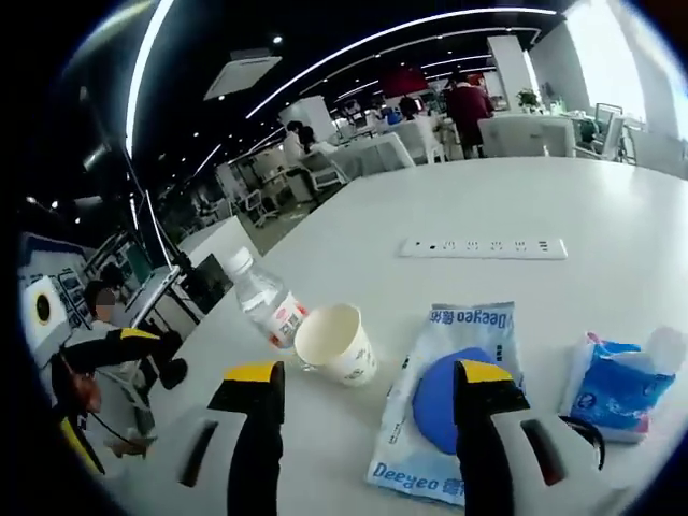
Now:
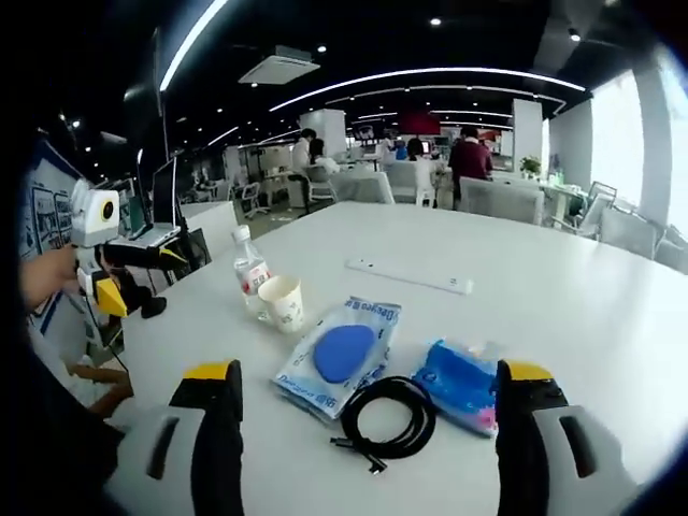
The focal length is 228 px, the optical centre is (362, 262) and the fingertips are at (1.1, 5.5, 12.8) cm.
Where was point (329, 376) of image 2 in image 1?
[449, 445]
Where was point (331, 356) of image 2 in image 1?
[442, 412]
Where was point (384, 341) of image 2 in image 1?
[510, 364]
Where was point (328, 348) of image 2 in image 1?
[433, 401]
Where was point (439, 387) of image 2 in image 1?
[602, 412]
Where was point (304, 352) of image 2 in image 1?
[399, 418]
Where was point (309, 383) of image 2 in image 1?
[423, 464]
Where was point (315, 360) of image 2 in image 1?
[419, 424]
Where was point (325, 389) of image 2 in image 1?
[450, 468]
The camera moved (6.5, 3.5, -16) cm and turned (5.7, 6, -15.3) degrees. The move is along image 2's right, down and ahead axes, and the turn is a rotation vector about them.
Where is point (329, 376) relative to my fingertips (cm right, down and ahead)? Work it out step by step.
In image 1: (449, 445)
Lens distortion: too large to triangulate
Depth ≈ 29.2 cm
Right of the camera ≈ -4.8 cm
Down from the camera ≈ 16.3 cm
Offset = (right, down, depth) − fingertips = (-4.8, 16.3, 29.2) − (1.1, 5.5, 12.8) = (-5.9, 10.8, 16.4) cm
Between the fingers? no
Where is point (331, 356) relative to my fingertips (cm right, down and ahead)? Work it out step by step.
In image 1: (442, 412)
Lens distortion: too large to triangulate
Depth ≈ 32.5 cm
Right of the camera ≈ -4.8 cm
Down from the camera ≈ 14.4 cm
Offset = (right, down, depth) − fingertips = (-4.8, 14.4, 32.5) − (1.1, 5.5, 12.8) = (-5.9, 8.9, 19.7) cm
Between the fingers? no
